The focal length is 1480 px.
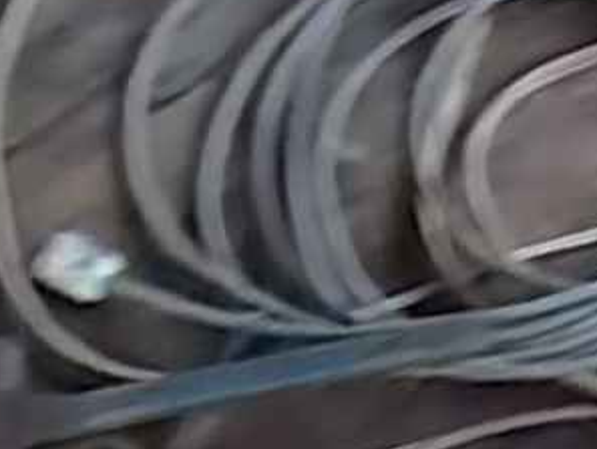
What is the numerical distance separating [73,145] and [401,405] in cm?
25.6

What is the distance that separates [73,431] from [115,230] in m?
0.127

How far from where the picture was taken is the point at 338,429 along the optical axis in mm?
804

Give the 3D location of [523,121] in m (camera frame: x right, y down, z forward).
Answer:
(0.130, -0.059, 0.850)

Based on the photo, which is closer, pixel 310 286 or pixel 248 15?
pixel 310 286

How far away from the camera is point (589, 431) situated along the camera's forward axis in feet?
2.526

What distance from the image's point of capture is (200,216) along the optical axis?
2.776 feet

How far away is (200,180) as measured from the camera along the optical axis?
2.791 ft

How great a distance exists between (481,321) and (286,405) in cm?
11.6

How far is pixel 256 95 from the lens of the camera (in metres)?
0.882

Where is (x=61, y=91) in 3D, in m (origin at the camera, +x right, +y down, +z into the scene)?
(-0.142, -0.079, 0.908)

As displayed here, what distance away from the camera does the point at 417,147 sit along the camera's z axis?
84.5 cm

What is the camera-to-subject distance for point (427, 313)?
2.613ft

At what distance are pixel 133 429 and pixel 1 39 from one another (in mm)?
263

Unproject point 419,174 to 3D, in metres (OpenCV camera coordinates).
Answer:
(0.068, -0.029, 0.840)

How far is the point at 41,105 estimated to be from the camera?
0.902m

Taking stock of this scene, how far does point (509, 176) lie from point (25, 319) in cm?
28.5

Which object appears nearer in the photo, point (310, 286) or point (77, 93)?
point (310, 286)

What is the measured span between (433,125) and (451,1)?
8.4 cm

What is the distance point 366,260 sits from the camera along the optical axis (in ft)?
2.744
